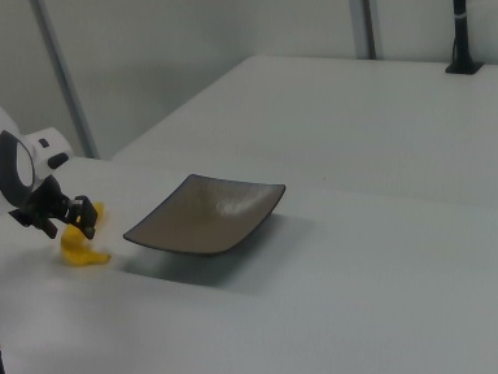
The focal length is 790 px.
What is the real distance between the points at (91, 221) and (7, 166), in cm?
25.9
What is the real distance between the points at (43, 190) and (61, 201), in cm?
4.9
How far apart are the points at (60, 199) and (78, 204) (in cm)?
2.9
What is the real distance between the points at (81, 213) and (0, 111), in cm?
23.1
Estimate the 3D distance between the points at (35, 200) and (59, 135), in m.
0.109
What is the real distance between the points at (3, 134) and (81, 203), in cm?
20.7
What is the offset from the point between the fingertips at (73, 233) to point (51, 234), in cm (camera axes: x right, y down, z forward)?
-3.7, 0.2, -0.6
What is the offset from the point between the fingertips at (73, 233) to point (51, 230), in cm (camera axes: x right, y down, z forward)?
-3.7, -0.5, -0.6
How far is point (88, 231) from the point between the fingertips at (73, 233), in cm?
4.4
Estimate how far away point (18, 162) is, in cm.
109.9
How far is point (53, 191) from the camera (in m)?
1.268
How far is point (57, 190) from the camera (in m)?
1.279
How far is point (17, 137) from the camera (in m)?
1.162
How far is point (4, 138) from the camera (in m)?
1.110
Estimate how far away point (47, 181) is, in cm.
124.9
